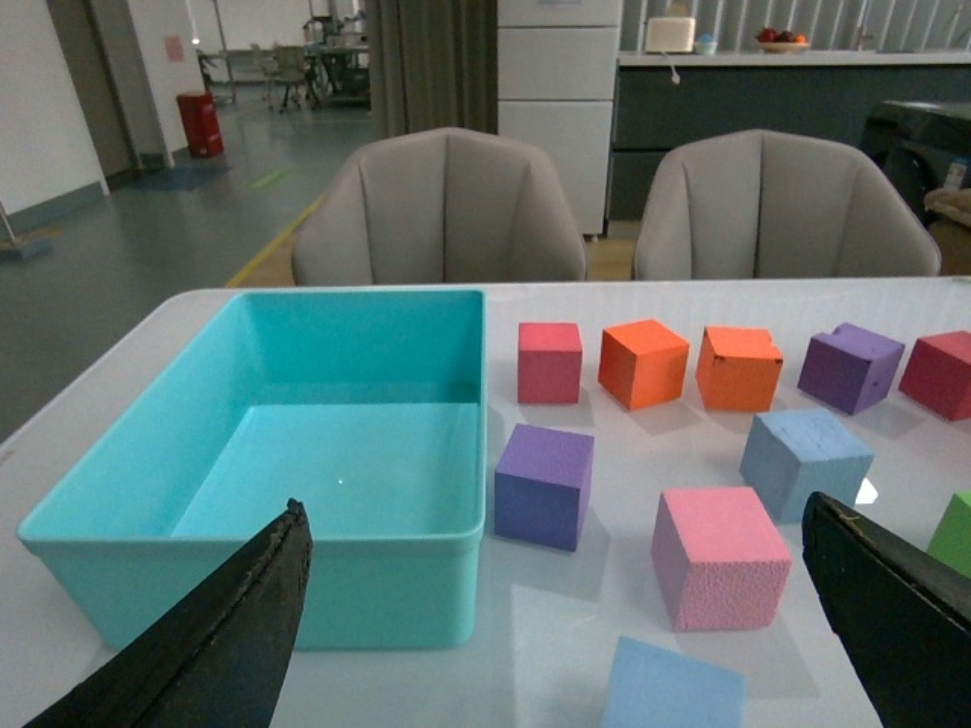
Of the purple block located at (x=543, y=470) and the pale blue block located at (x=662, y=689), the fingertips are closer to the pale blue block.
